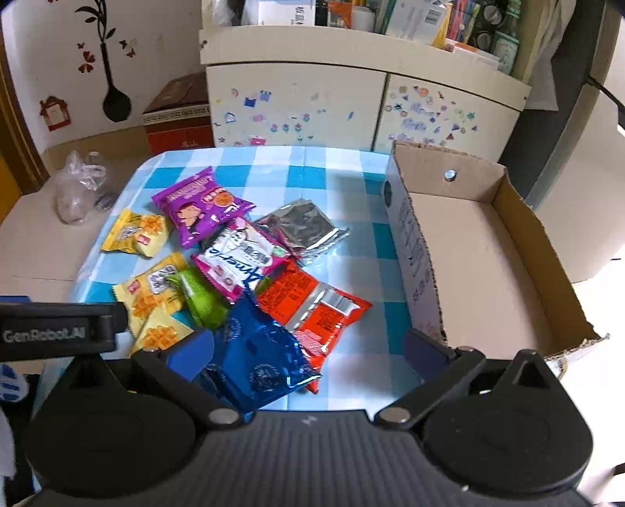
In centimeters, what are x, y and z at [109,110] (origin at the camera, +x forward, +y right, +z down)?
(75.4, -71.5, -54.3)

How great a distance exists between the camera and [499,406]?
0.168 feet

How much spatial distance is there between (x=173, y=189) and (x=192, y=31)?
0.664 meters

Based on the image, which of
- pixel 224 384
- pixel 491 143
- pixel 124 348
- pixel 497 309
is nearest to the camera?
pixel 224 384

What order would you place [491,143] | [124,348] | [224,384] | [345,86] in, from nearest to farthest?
[224,384] → [124,348] → [345,86] → [491,143]

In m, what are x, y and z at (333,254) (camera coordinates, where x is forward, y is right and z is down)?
(0.313, 0.027, -0.008)

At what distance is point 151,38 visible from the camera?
0.587 m

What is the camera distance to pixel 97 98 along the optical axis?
0.703 metres

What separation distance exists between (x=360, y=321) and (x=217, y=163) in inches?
12.34

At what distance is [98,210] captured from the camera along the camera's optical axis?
0.711 meters

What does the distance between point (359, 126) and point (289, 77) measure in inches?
5.27

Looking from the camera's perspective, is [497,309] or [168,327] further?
[497,309]

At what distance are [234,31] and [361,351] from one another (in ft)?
1.370

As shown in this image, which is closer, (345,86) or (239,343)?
(239,343)

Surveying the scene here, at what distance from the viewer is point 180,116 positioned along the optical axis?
54.6 cm

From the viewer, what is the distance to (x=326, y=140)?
439 millimetres

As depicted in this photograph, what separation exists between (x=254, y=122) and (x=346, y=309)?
0.330 meters

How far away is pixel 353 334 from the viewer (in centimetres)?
25.7

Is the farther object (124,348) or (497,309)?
(497,309)

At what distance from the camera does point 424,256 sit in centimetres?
23.6

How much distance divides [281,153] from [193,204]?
0.184 metres

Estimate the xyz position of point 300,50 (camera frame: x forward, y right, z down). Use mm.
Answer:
(320, -11, -290)

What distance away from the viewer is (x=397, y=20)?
0.279m
